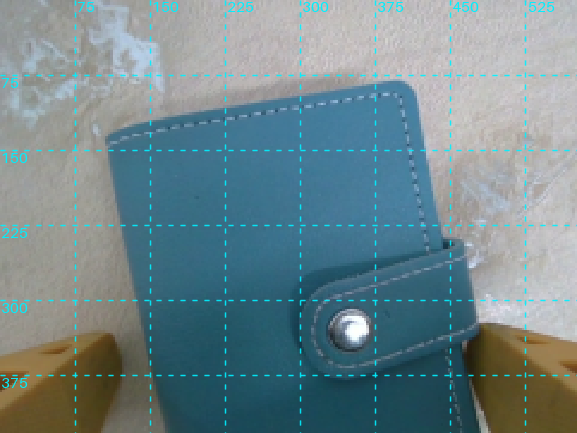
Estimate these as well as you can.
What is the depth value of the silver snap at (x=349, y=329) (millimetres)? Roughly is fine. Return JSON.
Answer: {"result_mm": 70}
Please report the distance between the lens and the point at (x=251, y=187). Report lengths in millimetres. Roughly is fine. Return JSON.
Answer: {"result_mm": 75}
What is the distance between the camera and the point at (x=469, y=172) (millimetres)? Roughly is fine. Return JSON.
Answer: {"result_mm": 100}
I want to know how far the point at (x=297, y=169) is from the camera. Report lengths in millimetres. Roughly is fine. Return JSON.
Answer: {"result_mm": 75}
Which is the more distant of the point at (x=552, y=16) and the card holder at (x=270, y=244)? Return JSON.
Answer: {"result": "point at (x=552, y=16)"}
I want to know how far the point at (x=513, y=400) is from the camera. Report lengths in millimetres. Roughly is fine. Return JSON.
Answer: {"result_mm": 75}
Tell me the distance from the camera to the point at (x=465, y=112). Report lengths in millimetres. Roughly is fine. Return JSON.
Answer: {"result_mm": 100}
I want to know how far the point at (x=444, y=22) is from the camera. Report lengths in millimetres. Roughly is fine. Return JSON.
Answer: {"result_mm": 100}
